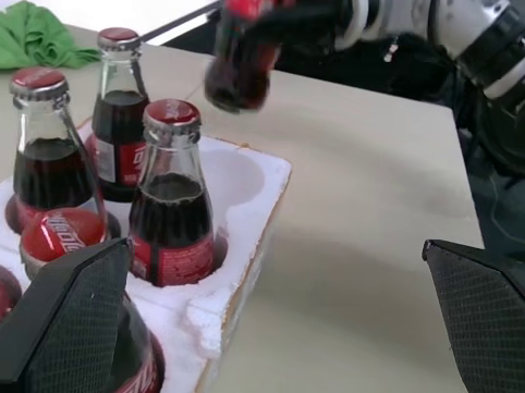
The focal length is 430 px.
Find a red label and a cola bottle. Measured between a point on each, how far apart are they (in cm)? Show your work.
Red label: pixel (187, 265), depth ~ 24.7 cm
Cola bottle: pixel (170, 208), depth ~ 23.0 cm
Difference across the image ~ 3.3 cm
Depth difference = 24.7 - 23.0 = 1.7 cm
Distance = sqrt(difference across the image**2 + depth difference**2) = sqrt(3.3**2 + 1.7**2) = 3.7 cm
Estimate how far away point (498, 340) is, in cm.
7.4
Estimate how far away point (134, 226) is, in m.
0.243
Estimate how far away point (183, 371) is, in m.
0.215
